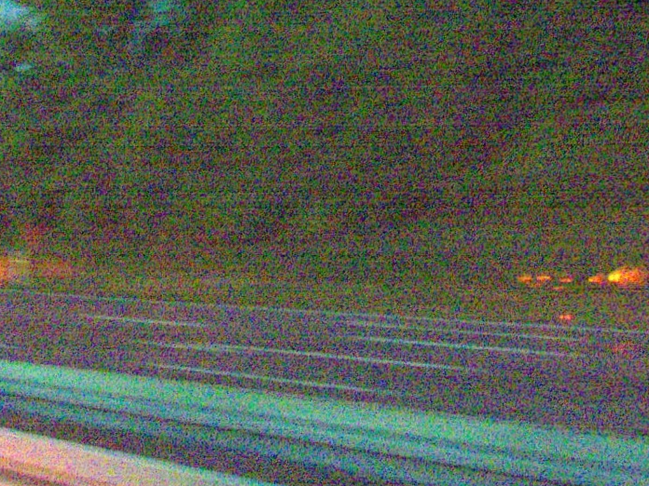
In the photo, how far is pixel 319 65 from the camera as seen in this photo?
24.9m

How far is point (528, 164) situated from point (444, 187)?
76.5 inches

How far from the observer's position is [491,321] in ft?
52.7

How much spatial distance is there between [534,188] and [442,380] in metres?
13.4

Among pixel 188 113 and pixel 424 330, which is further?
pixel 188 113

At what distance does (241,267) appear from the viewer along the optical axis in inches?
1013

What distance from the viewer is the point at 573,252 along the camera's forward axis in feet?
66.2

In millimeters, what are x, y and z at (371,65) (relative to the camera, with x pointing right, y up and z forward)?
(1107, 4294, 23447)

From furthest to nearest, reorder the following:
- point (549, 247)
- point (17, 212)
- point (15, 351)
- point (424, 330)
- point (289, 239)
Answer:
point (17, 212) > point (289, 239) > point (549, 247) > point (424, 330) > point (15, 351)

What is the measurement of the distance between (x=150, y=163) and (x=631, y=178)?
1328cm

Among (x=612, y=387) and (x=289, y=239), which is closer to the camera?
(x=612, y=387)

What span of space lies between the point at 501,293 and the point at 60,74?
22203mm

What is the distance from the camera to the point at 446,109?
21805 millimetres

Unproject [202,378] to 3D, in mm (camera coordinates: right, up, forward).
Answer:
(-1257, -1345, 9413)

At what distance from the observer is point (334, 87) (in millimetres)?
28042

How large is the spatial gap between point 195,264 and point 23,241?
11871 mm

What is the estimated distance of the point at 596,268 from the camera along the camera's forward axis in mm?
19492

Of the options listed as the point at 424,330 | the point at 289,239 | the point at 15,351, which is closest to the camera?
the point at 15,351

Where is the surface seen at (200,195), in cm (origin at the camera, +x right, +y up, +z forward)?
(-374, 137, 2777)

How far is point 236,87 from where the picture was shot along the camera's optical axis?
2675 centimetres

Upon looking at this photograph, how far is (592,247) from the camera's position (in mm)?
20282

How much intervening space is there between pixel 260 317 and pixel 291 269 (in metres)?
7.54
